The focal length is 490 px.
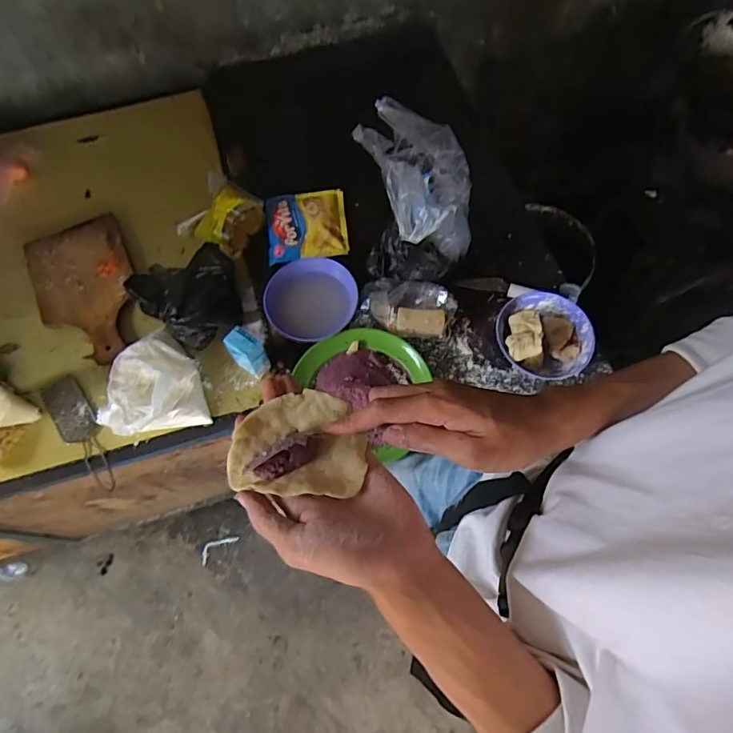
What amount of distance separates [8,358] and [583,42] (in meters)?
1.43

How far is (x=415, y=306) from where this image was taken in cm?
79.8

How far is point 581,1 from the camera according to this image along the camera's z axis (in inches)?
43.97

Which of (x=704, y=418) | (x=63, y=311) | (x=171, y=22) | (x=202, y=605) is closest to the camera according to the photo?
(x=704, y=418)

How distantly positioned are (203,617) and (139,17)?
1.40 m

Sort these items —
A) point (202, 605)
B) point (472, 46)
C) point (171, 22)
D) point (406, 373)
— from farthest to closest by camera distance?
point (202, 605) → point (472, 46) → point (171, 22) → point (406, 373)

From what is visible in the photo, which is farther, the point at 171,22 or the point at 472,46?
the point at 472,46

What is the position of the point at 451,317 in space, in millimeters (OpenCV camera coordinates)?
(140, -81, 807)

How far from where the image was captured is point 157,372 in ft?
2.41

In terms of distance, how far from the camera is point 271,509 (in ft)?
1.09

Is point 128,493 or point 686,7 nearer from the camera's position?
point 128,493

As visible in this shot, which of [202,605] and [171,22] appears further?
[202,605]

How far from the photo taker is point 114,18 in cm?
91.3

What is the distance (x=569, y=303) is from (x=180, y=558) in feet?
4.08

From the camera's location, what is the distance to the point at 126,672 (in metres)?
1.27

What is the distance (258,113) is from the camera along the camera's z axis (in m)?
1.14

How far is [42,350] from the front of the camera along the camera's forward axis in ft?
2.68

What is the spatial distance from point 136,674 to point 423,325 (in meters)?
1.21

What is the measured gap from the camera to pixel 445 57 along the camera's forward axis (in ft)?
3.79

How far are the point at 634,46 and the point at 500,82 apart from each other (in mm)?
327

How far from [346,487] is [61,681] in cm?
139.6

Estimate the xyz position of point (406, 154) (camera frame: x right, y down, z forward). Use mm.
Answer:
(56, -296, 682)

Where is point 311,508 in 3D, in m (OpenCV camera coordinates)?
(-0.037, 0.097, 0.333)
